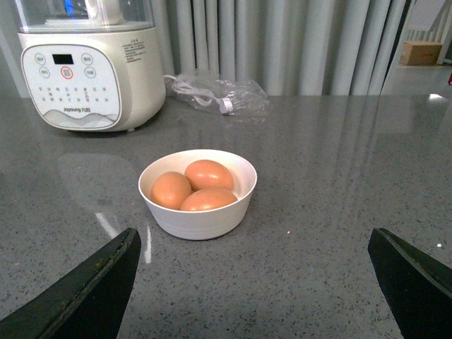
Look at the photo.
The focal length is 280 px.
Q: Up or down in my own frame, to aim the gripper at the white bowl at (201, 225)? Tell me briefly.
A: You'd move down.
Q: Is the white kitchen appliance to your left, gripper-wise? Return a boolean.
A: True
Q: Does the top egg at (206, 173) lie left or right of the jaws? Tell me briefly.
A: The top egg at (206, 173)? left.
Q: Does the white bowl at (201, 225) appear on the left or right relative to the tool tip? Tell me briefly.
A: Looks like left.
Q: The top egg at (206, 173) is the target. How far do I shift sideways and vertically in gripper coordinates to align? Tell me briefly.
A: Move the gripper 1in left and 3in down.
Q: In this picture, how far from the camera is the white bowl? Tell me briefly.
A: 10in, roughly.
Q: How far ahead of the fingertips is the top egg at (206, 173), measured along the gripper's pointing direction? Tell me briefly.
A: Estimated 7in.
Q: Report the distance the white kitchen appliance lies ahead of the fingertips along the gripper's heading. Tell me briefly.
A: 14in ahead.
